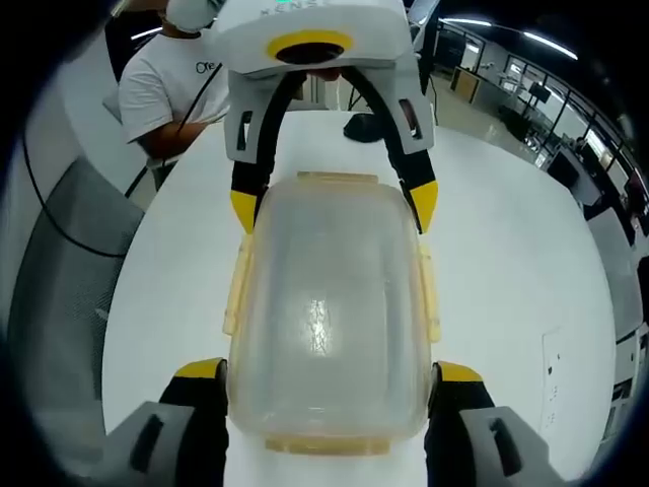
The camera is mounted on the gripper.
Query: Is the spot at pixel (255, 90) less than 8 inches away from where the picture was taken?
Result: Yes
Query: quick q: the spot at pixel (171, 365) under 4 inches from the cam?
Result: No
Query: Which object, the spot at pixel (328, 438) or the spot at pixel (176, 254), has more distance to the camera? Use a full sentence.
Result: Comparing the spot at pixel (176, 254) and the spot at pixel (328, 438), the more distant object is the spot at pixel (176, 254).
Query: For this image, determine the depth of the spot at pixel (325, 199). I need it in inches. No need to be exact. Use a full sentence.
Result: From the lens, the spot at pixel (325, 199) is about 6 inches away.
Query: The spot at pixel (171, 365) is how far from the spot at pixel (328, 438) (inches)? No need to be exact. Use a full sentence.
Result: The real-world distance between the spot at pixel (328, 438) and the spot at pixel (171, 365) is approximately 6 inches.
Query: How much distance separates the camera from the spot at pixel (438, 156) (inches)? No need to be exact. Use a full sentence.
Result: The spot at pixel (438, 156) sits 12 inches from the camera.
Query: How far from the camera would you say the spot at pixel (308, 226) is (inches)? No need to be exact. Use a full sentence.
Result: The range from the camera to the spot at pixel (308, 226) is 6 inches.
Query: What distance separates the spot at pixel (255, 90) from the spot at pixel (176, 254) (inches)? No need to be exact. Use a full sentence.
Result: The spot at pixel (255, 90) and the spot at pixel (176, 254) are 8 inches apart.
